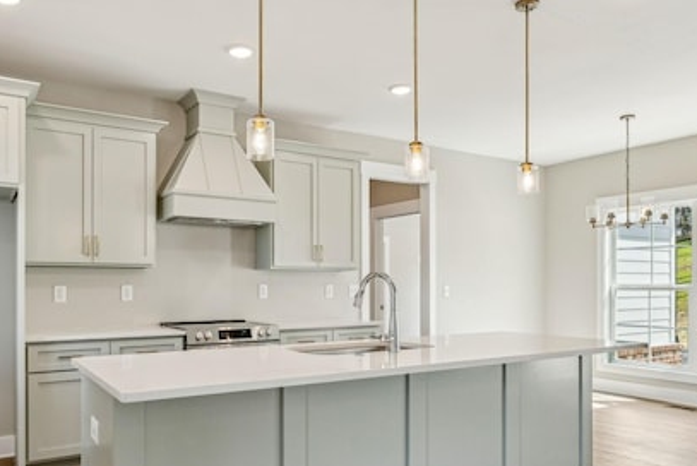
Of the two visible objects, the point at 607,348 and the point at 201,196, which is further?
the point at 201,196

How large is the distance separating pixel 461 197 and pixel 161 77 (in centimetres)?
355

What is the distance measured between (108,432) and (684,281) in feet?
19.6

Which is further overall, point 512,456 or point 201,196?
point 201,196

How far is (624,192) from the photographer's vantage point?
6581 mm

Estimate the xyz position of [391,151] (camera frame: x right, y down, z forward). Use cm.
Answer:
(39, -77, 590)

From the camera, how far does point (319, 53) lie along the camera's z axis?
3778 mm

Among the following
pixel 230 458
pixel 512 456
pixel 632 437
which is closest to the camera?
pixel 230 458

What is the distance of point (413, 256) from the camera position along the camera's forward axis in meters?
7.21

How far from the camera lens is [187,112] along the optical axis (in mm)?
4538

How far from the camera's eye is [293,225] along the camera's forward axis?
15.8ft

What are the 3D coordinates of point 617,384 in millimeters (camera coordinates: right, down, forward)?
(2825, 1624, 6568)

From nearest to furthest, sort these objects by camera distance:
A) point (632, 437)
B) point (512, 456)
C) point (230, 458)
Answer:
1. point (230, 458)
2. point (512, 456)
3. point (632, 437)

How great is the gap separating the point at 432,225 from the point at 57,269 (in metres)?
3.65

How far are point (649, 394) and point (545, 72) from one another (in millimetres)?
3771

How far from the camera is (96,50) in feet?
11.6

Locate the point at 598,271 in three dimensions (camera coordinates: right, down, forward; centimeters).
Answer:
(266, 44, 675)

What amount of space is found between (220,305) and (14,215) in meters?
1.63

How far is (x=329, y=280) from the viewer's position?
211 inches

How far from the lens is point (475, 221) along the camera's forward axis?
6618 mm

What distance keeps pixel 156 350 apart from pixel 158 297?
676 mm

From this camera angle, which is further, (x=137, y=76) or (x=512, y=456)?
(x=137, y=76)

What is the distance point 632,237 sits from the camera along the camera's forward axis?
21.9 ft
